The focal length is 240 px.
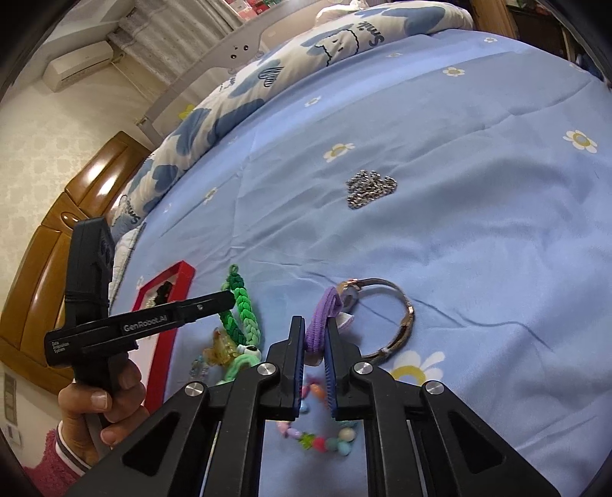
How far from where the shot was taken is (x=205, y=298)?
0.191m

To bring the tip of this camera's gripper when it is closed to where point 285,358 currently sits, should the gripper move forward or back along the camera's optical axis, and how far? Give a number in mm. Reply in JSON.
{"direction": "back", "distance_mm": 44}

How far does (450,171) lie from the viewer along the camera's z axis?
0.180m

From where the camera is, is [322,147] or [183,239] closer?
[322,147]

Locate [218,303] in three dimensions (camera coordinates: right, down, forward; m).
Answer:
(-0.083, 0.037, 0.198)

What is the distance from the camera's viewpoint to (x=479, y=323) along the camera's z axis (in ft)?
0.360

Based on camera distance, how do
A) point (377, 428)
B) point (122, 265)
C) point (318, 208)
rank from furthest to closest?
point (122, 265), point (318, 208), point (377, 428)

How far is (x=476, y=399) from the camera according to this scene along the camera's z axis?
0.280 feet

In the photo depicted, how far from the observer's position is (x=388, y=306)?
157mm

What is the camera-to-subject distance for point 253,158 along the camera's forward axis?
0.469 m

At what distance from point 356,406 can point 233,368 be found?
15.0 centimetres

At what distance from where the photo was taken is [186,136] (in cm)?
76.6

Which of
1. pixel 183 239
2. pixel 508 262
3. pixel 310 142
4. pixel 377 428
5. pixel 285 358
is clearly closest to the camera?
pixel 377 428

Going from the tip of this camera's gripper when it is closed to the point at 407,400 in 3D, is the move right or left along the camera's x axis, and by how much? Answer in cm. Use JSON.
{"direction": "right", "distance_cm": 3.0}

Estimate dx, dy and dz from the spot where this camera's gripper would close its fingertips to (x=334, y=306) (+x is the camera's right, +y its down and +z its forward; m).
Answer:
(0.013, -0.010, 0.012)

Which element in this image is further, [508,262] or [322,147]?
[322,147]

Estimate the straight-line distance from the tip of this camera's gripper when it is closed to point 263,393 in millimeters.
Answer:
64

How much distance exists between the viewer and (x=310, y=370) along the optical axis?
0.531ft

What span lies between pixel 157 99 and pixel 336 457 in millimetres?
2023

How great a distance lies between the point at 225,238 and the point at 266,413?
320 mm

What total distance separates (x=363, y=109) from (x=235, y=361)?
1.360 feet

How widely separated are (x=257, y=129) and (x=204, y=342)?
58.2 centimetres

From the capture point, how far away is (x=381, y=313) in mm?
157

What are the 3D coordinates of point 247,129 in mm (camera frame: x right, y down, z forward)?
(-208, -436, 662)

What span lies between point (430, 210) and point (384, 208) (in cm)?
4.4

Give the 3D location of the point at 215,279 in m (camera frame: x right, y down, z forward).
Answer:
(-0.132, 0.023, 0.306)

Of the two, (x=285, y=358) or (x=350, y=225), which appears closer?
(x=285, y=358)
